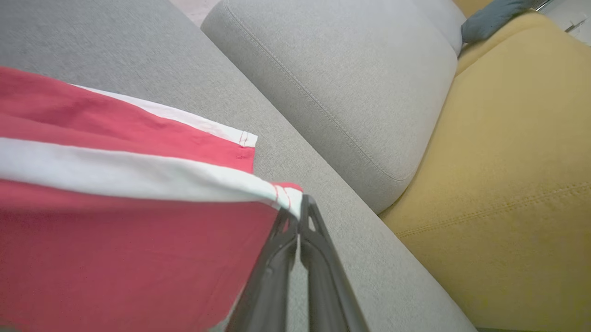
Input: Report the depth value at the point at [217, 320].
a. 83 mm b. 40 mm c. 170 mm
Output: c. 170 mm
Input: Which object has the greater depth, the point at [445, 256] or the point at [45, 228]?
a. the point at [45, 228] b. the point at [445, 256]
Output: b. the point at [445, 256]
Input: Which one is closer up, the point at [412, 138] or the point at [219, 318]?
a. the point at [412, 138] b. the point at [219, 318]
Output: b. the point at [219, 318]
Input: i need the depth for the point at [365, 249]
a. 286 mm b. 588 mm
Output: a. 286 mm
Input: For this image, determine the depth of the point at [220, 85].
a. 286 mm b. 131 mm c. 27 mm d. 60 mm
Output: a. 286 mm
Input: Tell me the distance between the point at [412, 138] and the point at [220, 85].
a. 431 mm b. 202 mm c. 45 mm d. 95 mm
Output: a. 431 mm
